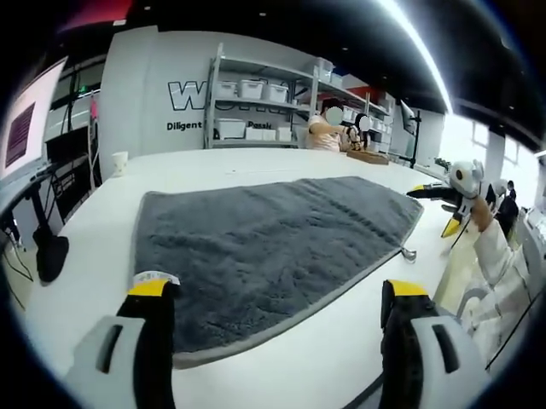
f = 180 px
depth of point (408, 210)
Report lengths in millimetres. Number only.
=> 396
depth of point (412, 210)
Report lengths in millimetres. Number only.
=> 397
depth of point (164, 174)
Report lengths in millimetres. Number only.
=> 505
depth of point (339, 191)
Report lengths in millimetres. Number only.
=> 466
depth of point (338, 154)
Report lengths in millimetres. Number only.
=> 1405
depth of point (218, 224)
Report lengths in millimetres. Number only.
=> 263
